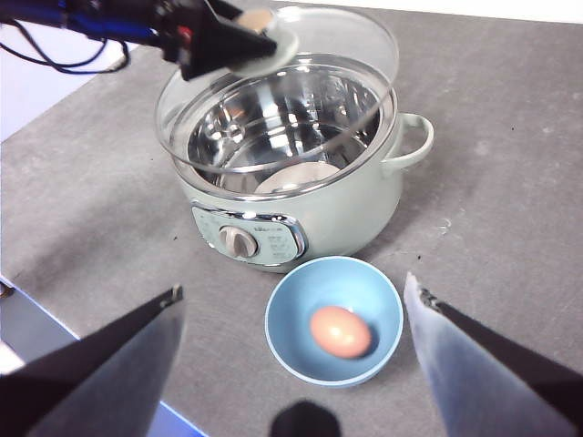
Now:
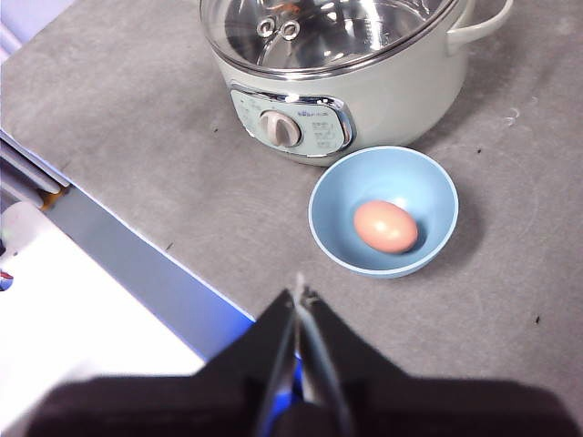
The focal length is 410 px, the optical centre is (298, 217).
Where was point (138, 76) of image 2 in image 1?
[99, 185]
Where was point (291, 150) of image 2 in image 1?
[249, 260]
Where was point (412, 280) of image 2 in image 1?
[367, 387]
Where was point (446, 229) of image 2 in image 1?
[395, 334]
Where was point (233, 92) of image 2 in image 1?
[194, 208]
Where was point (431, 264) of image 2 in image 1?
[384, 370]
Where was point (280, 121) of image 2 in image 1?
[237, 235]
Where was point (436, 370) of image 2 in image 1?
out of view
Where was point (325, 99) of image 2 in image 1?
[279, 217]
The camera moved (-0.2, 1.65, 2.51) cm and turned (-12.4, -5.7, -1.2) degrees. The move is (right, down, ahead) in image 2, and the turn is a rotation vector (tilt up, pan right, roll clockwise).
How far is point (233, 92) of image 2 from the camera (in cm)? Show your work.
Same point in image 1: (194, 208)
Lens distortion: small
With the camera's turn undone = (194, 208) rotated by (12.4, 5.7, 1.2) degrees = (235, 117)
Parallax in y = 117 - 92 = 25 px
Pixels from centre = 117 - 217 = -100 px
Depth = (focal length * move down - pixels from centre * move ahead) / parallax = (410 * 1.65 - (-100) * 2.51) / 25 = (676.5 - (-251)) / 25 = 927.5 / 25 = 37.1 cm
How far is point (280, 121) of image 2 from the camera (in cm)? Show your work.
Same point in image 1: (237, 235)
Lens distortion: small
With the camera's turn undone = (237, 235) rotated by (12.4, 5.7, 1.2) degrees = (278, 145)
Parallax in y = 145 - 121 = 24 px
Pixels from centre = 145 - 217 = -72 px
Depth = (focal length * move down - pixels from centre * move ahead) / parallax = (410 * 1.65 - (-72) * 2.51) / 24 = (676.5 - (-180.72)) / 24 = 857.22 / 24 = 35.7 cm
